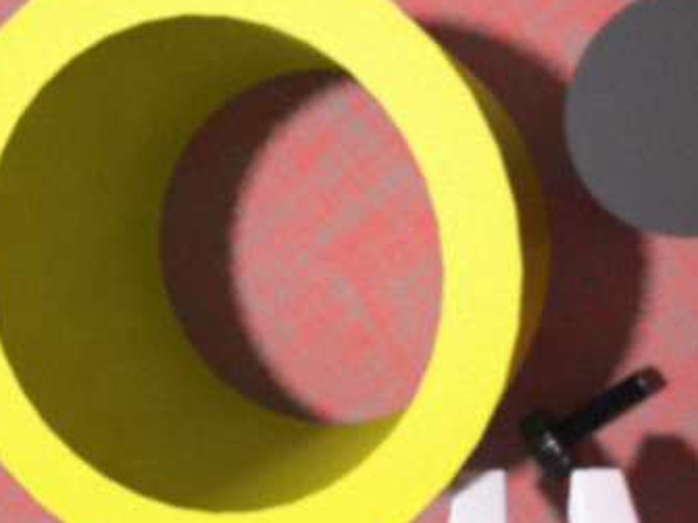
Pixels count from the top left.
(1) please estimate depth for the point at 367,238
No need to be exact. Don't use digits.
Solution: One hundred sixty-one millimetres.
(2) please estimate depth for the cylinder located at 694,111
No need to be exact. Don't use digits.
Solution: Seventy-eight millimetres.
(3) please estimate depth for the point at 261,128
No need to be exact. Don't use digits.
Solution: One hundred sixty-seven millimetres.
(4) please estimate depth for the bolt located at 580,424
No need to be exact. Don't use digits.
Solution: One hundred thirty-nine millimetres.
(5) please estimate depth for the point at 196,228
No need to be exact. Don't use digits.
Solution: One hundred seventy-four millimetres.
(6) please estimate depth for the point at 276,119
No need to be exact. Don't use digits.
Solution: One hundred sixty-five millimetres.
(7) Distance of the point at 392,355 from the lens? No need to be exact. Don't use digits.
Solution: One hundred sixty-one millimetres.
(8) Where along the depth axis is the point at 219,211, counting from the camera? No need to be exact. Don't use digits.
Solution: One hundred seventy-two millimetres.
